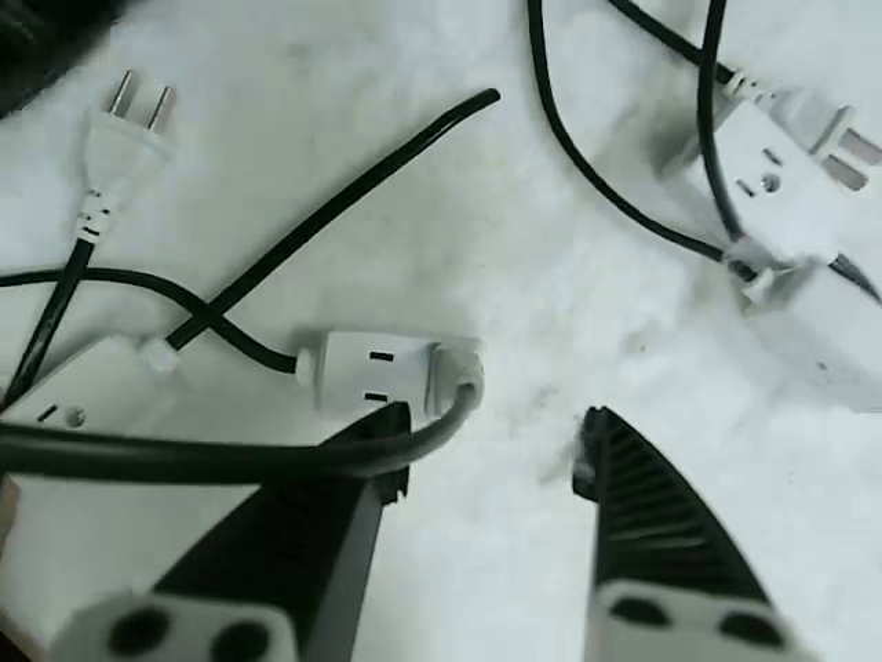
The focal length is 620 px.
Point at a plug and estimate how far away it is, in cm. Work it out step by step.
Location: (124, 155)
Edges: (85, 154), (164, 162)
Span in pixels = √((164 − 85)² + (162 − 154)²) = 79 px
Physical span ≈ 2.4 cm
Distance from the camera = focal length × physical span / span in pixels = 620 × 2.4 / 79 = 18.8 cm
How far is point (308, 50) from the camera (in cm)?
19.2
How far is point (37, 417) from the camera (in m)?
0.18
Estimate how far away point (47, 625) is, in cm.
19.5
